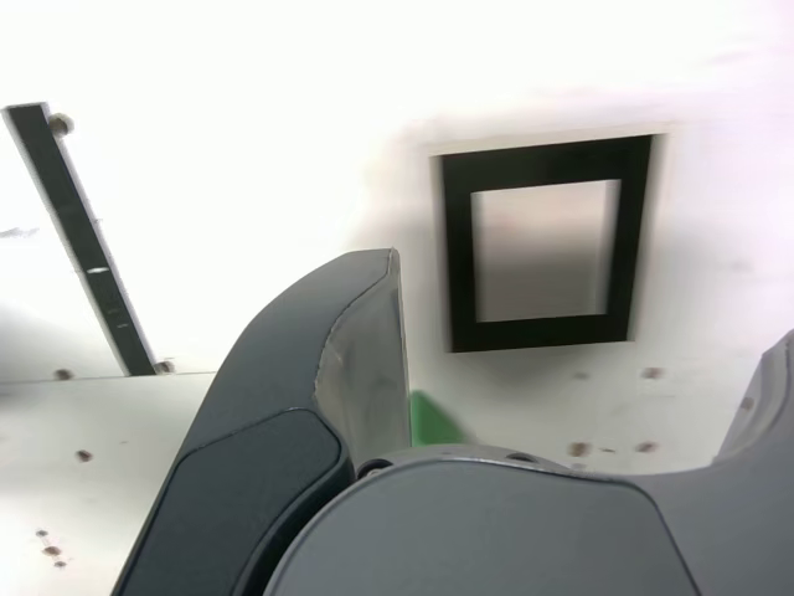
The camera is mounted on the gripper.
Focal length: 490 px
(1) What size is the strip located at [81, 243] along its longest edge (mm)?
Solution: About 149 millimeters.
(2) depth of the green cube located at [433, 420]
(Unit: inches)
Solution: About 11.2 inches.
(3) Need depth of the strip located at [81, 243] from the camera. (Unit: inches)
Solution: About 9.6 inches.
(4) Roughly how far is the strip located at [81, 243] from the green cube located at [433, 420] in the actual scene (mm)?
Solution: About 212 millimeters.
